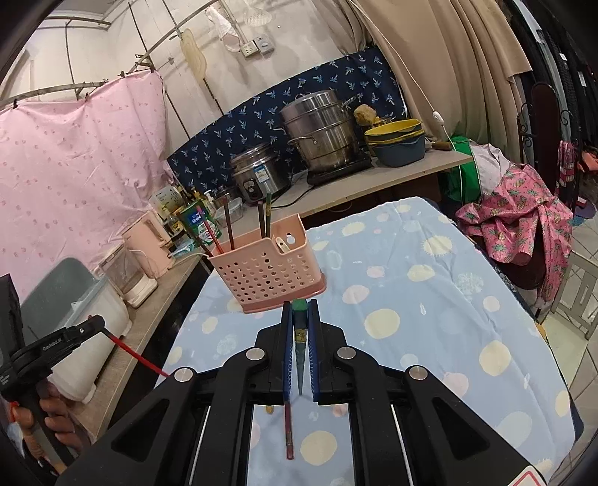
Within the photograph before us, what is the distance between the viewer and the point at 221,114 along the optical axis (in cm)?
118.6

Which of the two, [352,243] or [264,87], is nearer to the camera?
[352,243]

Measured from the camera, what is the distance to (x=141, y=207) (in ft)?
3.396

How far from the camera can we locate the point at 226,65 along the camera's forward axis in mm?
1008

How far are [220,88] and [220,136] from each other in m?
0.334

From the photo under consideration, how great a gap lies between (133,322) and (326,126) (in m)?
0.977

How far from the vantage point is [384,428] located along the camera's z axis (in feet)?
0.135

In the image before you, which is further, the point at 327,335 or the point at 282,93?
the point at 282,93

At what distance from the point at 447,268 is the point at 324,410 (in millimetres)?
296

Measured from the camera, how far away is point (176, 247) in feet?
3.411

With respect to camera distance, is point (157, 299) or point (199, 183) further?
point (199, 183)

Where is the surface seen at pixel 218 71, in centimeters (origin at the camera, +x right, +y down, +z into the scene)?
(-49.7, -109.3, 103.0)

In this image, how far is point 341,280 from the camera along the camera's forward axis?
438mm

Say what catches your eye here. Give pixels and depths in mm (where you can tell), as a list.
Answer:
- dark red chopstick (287, 429): 231 mm
- green chopstick (299, 354)

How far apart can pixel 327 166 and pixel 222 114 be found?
0.819 metres

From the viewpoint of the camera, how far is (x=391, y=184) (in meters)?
0.688

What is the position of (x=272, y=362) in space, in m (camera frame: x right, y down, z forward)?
(-0.010, 0.040, 0.076)

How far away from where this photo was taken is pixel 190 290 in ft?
2.846
